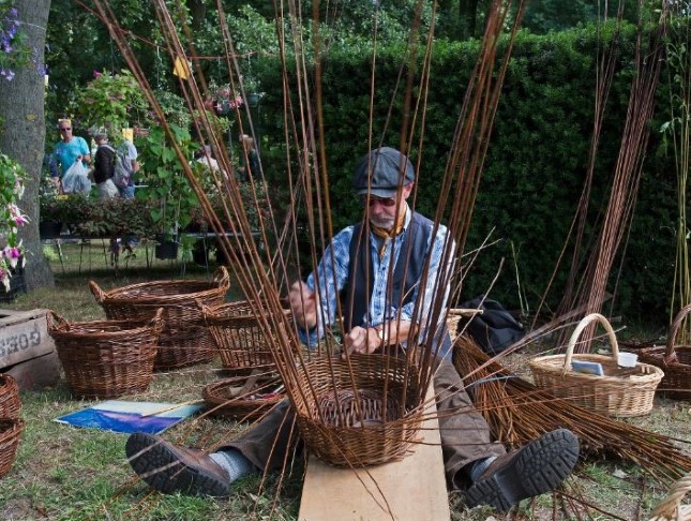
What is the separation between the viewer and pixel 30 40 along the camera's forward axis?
5897 millimetres

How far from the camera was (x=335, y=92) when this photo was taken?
5.20 meters

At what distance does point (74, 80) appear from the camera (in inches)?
447

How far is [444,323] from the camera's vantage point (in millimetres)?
2027

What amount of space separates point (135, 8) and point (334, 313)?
18.0ft

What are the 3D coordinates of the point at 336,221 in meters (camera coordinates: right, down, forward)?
(-0.06, -0.26, 5.27)

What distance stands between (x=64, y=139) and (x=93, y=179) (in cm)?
79

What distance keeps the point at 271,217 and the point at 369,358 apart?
0.51m

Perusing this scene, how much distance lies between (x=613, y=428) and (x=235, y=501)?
3.71 ft

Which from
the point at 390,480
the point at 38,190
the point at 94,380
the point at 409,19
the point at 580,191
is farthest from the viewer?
the point at 409,19

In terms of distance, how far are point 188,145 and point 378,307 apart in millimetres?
2642

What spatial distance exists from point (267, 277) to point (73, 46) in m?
10.2

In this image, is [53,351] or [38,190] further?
[38,190]

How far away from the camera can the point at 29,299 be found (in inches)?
227

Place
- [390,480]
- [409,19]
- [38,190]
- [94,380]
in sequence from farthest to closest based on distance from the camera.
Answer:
[409,19] → [38,190] → [94,380] → [390,480]

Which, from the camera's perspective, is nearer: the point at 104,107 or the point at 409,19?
the point at 104,107

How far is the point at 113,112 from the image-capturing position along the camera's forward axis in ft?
21.6

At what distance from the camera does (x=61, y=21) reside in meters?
9.41

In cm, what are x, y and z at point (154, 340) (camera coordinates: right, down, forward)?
(-81, 34, 345)

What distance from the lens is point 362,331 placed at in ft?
7.44

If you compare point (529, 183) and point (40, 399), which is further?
point (529, 183)

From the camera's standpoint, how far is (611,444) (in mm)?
2368

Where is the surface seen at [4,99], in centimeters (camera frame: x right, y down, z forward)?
(-247, -117, 588)
